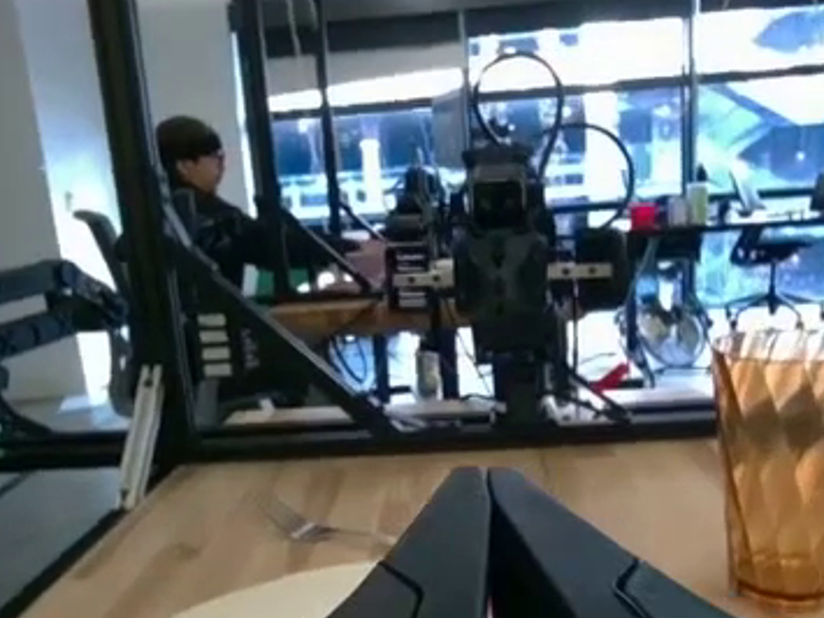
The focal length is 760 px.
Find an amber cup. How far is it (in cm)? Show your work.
Location: (794, 375)
Edges: (794, 331), (794, 609)
Size in pixels = 609 - 331 = 278 px
Real size ≈ 16.7 cm
Depth = focal length × real size / size in pixels = 760 × 16.7 / 278 = 45.7 cm
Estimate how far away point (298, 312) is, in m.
1.79
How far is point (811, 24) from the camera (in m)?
3.90
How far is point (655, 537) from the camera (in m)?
0.55
